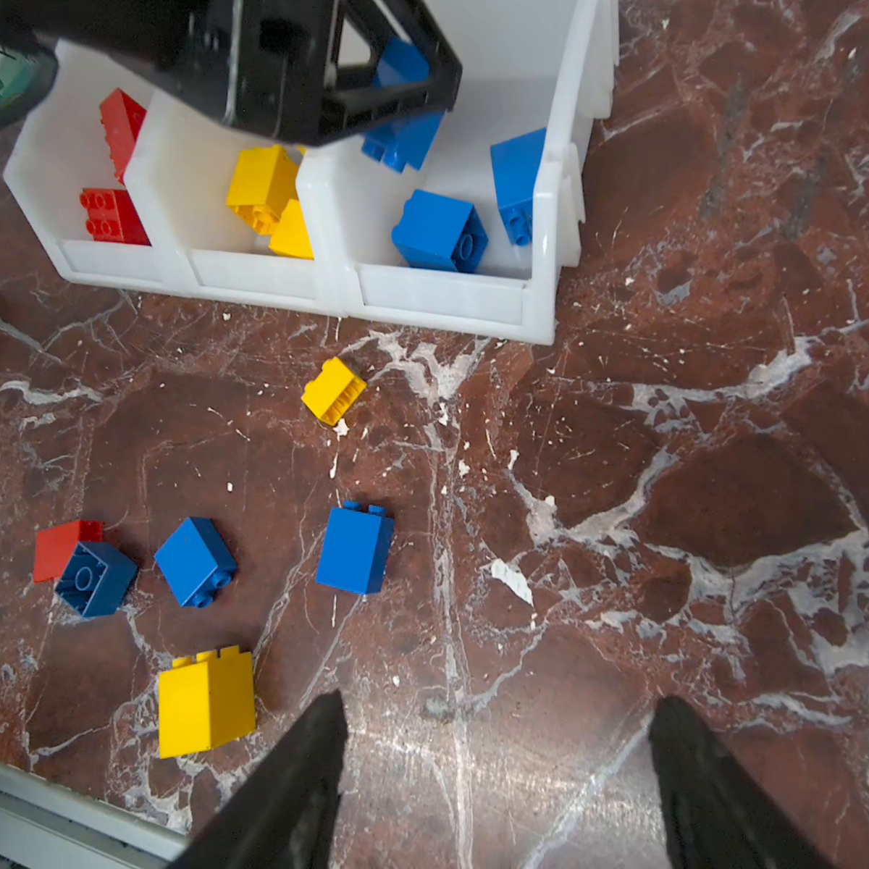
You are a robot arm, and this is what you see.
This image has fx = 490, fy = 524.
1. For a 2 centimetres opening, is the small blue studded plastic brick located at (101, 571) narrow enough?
No.
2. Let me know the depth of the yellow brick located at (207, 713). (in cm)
It's about 25 centimetres away.
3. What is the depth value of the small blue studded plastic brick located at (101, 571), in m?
Around 0.30 metres.
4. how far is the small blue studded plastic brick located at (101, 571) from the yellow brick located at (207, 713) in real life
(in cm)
Roughly 13 centimetres.
